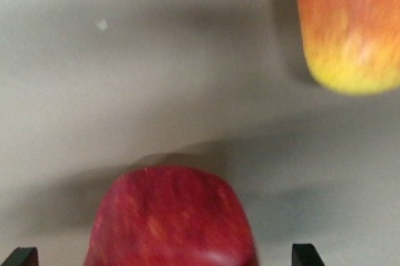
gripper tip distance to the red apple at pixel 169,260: 0.03 metres
